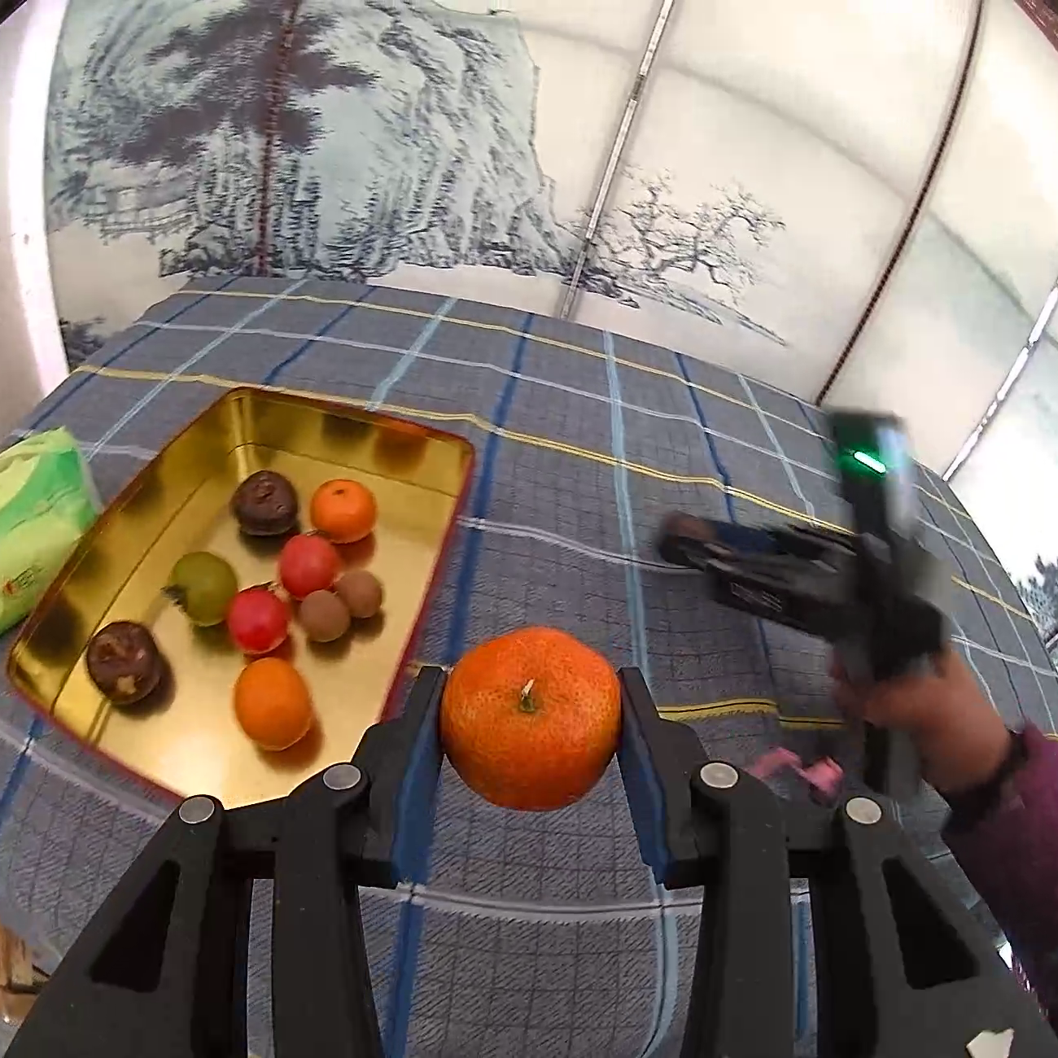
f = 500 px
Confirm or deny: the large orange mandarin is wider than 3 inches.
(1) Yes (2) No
2
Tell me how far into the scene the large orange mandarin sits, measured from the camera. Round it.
4 inches
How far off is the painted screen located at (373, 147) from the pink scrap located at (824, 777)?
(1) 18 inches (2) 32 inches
2
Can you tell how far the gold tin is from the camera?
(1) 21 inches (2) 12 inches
2
